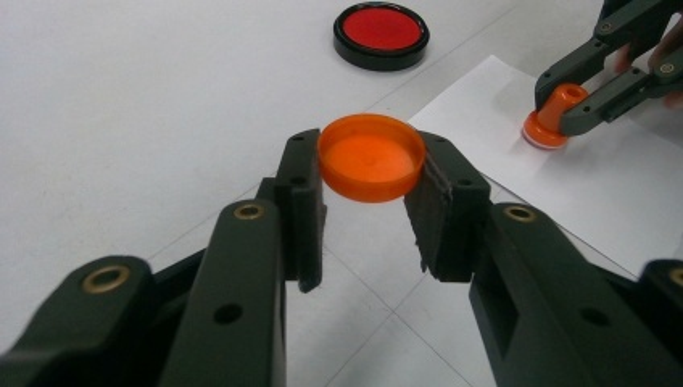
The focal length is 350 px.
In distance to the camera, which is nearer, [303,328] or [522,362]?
[522,362]

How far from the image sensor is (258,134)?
204 mm

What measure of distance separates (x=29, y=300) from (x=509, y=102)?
0.907 feet

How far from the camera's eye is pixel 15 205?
170 mm

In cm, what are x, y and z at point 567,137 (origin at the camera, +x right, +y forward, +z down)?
(13.2, 20.2, -3.3)

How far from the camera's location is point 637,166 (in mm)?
203

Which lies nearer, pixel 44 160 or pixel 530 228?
pixel 530 228

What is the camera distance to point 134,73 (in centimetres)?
23.0

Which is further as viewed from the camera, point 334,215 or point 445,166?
point 334,215

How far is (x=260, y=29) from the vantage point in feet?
0.87

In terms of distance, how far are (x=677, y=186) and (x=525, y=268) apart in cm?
20.8

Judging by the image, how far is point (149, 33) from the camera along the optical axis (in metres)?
0.26

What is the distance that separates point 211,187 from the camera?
0.18 metres

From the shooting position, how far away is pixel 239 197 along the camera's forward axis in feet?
0.59

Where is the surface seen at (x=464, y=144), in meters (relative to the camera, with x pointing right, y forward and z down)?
(0.073, 0.207, -0.029)

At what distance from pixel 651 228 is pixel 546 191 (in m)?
0.05

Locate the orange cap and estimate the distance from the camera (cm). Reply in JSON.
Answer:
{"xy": [371, 157], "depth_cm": 10.4}

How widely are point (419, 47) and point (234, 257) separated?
22.2 cm
